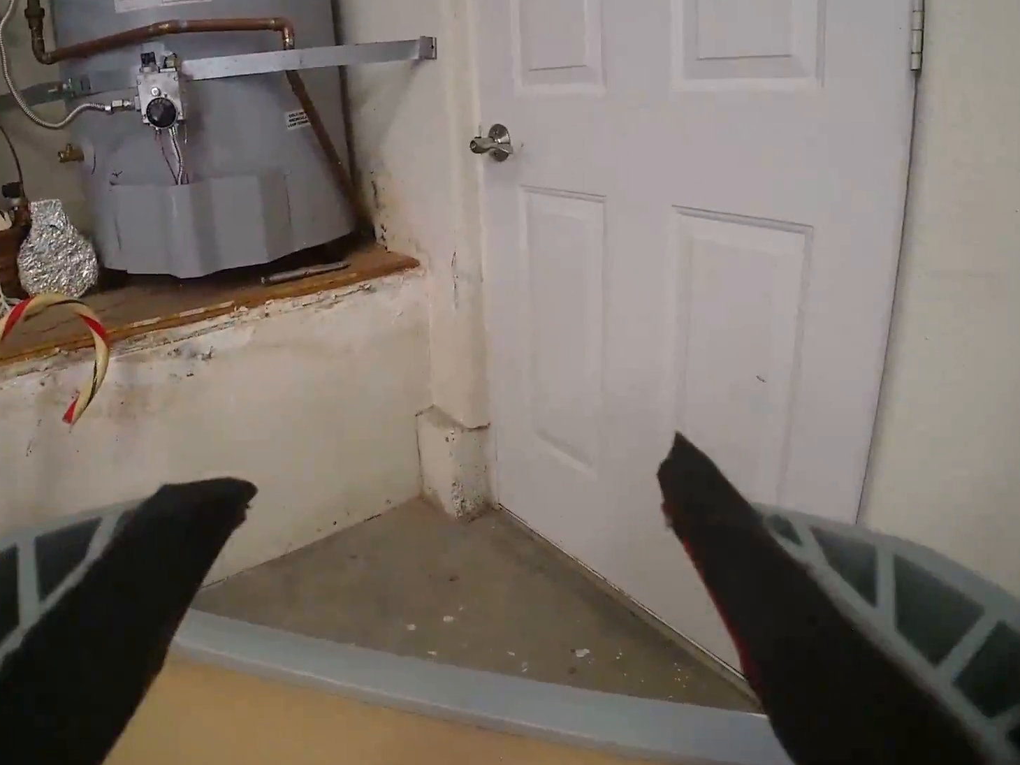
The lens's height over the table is 23.0 cm.
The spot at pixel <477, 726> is 0.0 cm above the table.
